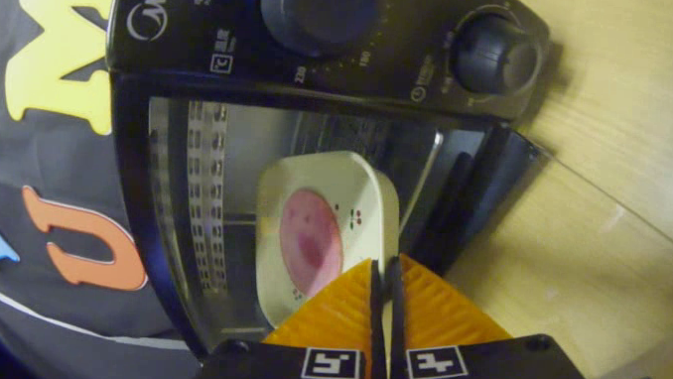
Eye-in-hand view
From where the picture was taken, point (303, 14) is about 7.8 cm away.
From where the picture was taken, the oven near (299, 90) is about 10.1 cm away.
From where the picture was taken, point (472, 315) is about 9.5 cm away.
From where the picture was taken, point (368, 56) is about 9.9 cm away.
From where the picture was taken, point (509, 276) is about 17.0 cm away.
